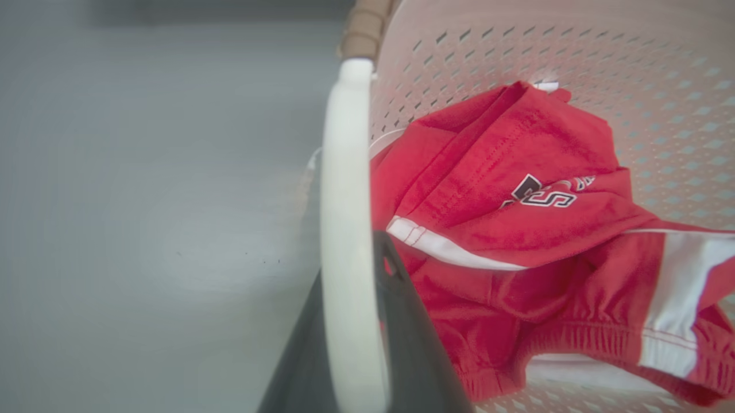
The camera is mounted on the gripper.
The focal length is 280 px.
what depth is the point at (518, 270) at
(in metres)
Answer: 0.171
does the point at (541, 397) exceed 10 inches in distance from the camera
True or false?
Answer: false
